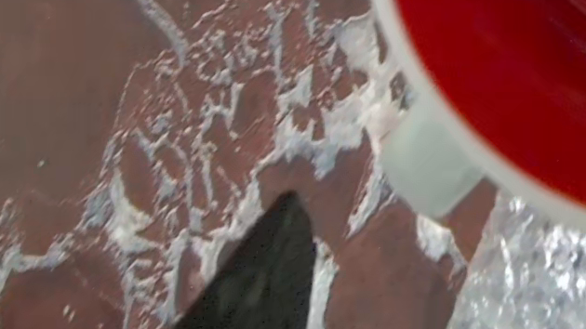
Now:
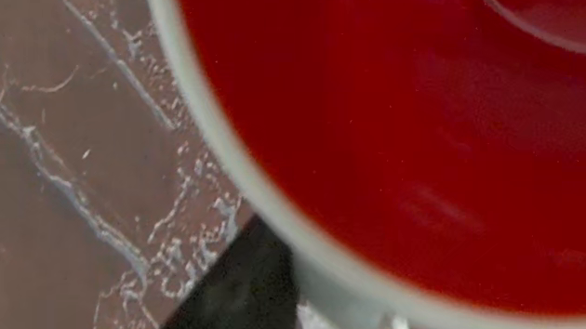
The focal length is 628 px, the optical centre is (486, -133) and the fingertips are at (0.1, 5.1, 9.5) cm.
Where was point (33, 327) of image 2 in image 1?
[62, 80]
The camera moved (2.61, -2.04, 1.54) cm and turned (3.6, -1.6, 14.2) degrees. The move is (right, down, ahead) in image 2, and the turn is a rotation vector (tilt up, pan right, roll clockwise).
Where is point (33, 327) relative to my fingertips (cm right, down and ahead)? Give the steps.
Same point in image 1: (62, 80)
Lens distortion: small
Corrected for the turn = (62, 80) rotated by (-3.6, 1.6, -14.2) degrees = (146, 218)
Disparity in x = 146 − 33 = 113 px
Pixels from centre = 146 − 486 = -340 px
Depth = (focal length × move right − pixels from centre × move ahead) ÷ disparity = (628 × 2.61 − (-340) × 1.54) ÷ 113 = (1639.08 − (-523.6)) ÷ 113 = 2162.68 ÷ 113 = 19.1 cm
Right of the camera ≈ -13.8 cm
Down from the camera ≈ 13.1 cm
From the fingertips = (right, down, depth) − fingertips = (-13.8, 13.1, 19.1) − (0.1, 5.1, 9.5) = (-13.9, 8.0, 9.6) cm
Between the fingers? no
